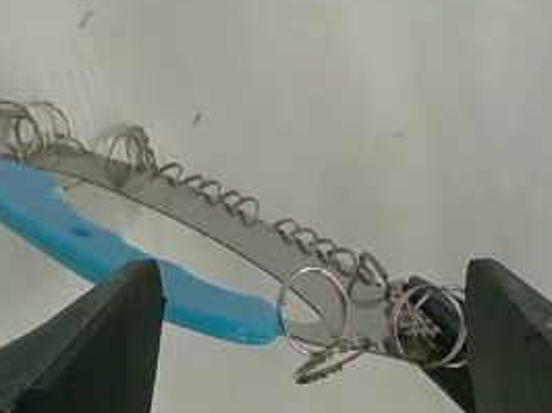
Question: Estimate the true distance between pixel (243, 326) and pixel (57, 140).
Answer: roughly 14.6 centimetres

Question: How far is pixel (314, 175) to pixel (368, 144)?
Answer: roughly 4.8 centimetres

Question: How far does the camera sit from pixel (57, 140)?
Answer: roughly 31.4 centimetres

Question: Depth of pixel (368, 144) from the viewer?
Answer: roughly 44.8 centimetres

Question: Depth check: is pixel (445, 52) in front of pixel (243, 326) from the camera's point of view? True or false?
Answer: false

